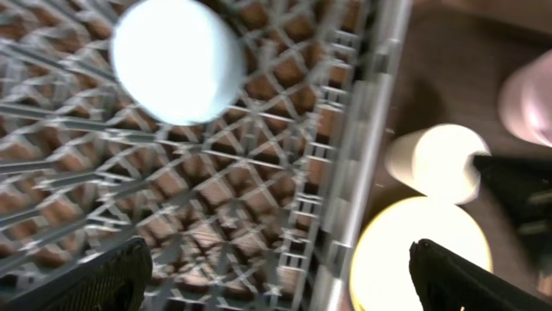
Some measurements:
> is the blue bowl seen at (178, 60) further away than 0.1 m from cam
Yes.
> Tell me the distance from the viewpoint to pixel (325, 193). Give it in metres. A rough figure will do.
0.32 m.
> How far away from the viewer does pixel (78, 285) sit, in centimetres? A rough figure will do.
6 cm.
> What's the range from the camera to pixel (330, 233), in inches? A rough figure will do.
11 in.
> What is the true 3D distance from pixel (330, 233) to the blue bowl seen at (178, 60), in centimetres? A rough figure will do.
22 cm.
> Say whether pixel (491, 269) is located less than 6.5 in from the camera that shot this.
No.
